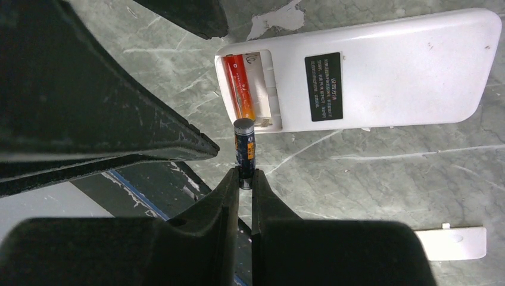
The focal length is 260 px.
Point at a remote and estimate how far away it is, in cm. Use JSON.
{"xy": [387, 65], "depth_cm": 12.3}
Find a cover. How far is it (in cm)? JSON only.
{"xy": [452, 243], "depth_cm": 19.8}
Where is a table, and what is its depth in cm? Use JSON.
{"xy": [387, 179], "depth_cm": 18.2}
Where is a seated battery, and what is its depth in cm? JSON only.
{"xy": [243, 83], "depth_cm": 14.7}
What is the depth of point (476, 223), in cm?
19.0
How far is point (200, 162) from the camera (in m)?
0.21
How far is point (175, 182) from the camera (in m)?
0.23
